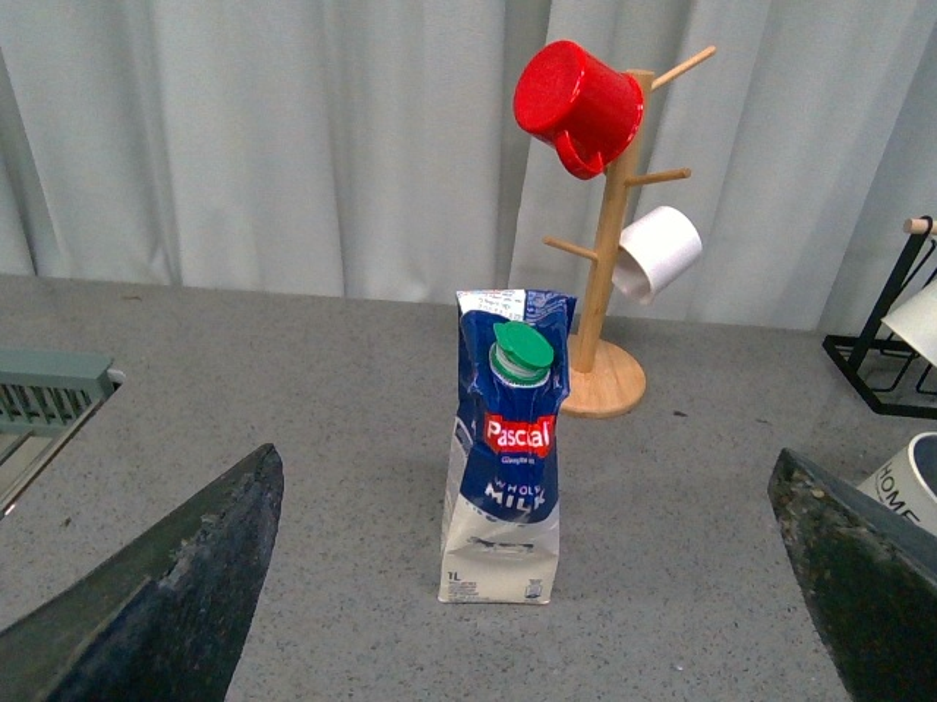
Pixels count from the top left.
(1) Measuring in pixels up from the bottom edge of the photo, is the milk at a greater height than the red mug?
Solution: no
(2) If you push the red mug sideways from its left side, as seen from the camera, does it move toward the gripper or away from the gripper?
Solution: away from the gripper
